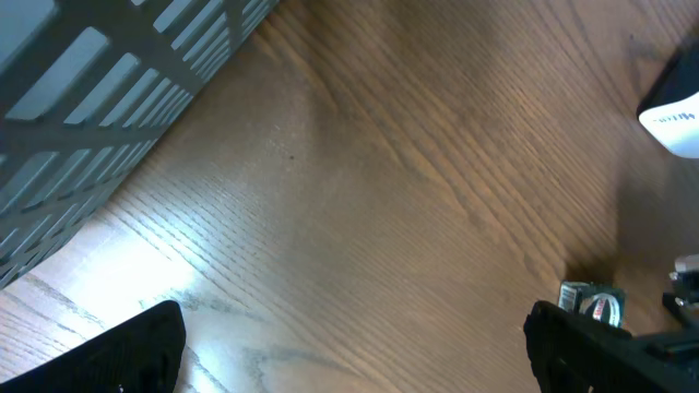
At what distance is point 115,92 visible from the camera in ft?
0.424

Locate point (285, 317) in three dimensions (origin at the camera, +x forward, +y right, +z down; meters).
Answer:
(0.315, -0.059, 0.106)

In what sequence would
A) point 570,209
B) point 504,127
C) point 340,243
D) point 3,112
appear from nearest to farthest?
point 3,112
point 340,243
point 504,127
point 570,209

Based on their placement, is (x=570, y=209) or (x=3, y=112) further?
(x=570, y=209)

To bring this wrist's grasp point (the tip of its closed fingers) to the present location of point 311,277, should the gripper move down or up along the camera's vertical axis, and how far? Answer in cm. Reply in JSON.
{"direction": "down", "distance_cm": 3.8}

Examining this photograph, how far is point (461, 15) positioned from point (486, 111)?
0.089 m

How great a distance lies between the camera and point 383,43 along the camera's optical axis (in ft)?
0.995

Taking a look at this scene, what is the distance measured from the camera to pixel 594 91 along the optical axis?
1.183 feet

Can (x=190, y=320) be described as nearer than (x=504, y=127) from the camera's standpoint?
Yes

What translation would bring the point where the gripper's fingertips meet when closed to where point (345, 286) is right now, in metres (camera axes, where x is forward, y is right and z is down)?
(0.229, -0.005, 0.047)

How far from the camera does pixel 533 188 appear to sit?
0.358m

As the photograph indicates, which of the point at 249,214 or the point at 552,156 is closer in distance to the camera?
the point at 249,214

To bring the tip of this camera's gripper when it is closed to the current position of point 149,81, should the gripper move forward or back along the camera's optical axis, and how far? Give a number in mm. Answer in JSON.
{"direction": "forward", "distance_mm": 57}

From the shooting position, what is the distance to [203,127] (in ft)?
0.916

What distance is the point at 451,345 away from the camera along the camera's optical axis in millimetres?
359

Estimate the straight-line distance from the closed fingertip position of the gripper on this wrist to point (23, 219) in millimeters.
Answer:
142

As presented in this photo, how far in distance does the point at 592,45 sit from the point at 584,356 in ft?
1.285

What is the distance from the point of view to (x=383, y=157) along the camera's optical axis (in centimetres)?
31.6

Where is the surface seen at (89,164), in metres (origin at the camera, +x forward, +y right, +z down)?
(0.162, -0.122, -0.015)

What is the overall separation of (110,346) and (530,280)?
38.6cm

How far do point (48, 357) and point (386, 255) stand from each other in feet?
0.929

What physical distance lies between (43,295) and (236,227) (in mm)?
151

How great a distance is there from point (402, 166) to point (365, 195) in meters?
0.043

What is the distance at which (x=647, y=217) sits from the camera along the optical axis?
15.71 inches

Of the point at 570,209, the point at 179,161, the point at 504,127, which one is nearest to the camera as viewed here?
the point at 179,161

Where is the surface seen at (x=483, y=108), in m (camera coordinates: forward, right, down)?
(0.333, 0.124, -0.084)

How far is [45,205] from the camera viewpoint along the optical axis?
0.151 metres
